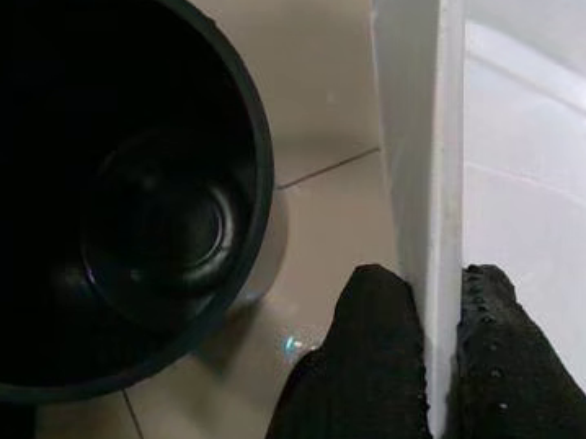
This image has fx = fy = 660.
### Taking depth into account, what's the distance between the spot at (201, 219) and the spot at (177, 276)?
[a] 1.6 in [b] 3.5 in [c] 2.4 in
[c]

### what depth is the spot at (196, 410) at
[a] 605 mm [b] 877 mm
[a]

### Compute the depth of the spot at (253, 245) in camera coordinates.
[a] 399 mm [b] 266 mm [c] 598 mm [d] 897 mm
[a]

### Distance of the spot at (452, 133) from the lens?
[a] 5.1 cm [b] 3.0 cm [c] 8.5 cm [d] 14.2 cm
[c]

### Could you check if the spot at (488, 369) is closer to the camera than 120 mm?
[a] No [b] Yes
[b]

